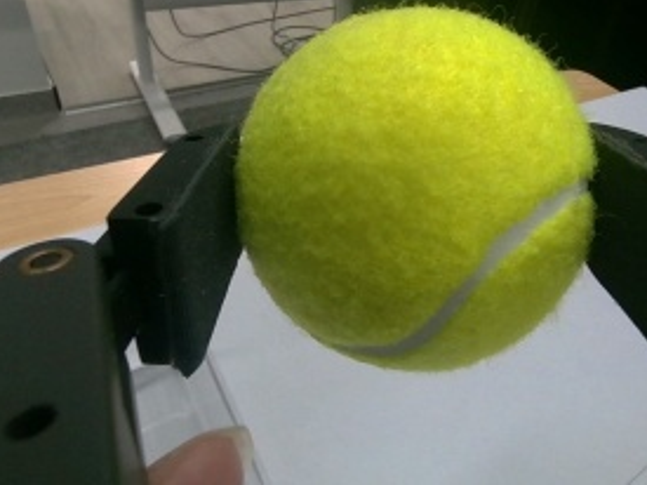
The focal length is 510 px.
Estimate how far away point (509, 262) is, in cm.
8.4
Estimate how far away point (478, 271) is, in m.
0.08
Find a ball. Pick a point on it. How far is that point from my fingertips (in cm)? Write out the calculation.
Where the fingertips would meet: at (398, 180), depth ≈ 10.8 cm
Ball: at (412, 187), depth ≈ 8.0 cm
Ahead = object depth - fingertip depth = 8.0 - 10.8 = -2.8 cm
Right of the fingertips ≈ 0.1 cm
Down from the fingertips ≈ 0.2 cm
Total distance = sqrt(ahead^2 + right^2 + down^2) = sqrt((-2.8)^2 + 0.1^2 + 0.2^2) = 2.8 cm
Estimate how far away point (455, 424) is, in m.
0.27
